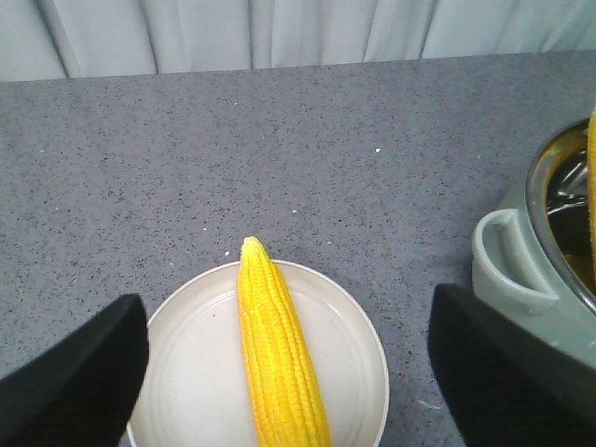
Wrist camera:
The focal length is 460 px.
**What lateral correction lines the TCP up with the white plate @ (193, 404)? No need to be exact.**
3 in to the left

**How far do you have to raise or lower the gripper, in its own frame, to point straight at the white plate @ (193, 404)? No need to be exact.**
8 in down

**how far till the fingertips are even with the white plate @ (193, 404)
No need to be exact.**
7 in

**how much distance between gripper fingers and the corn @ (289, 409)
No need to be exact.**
9 in

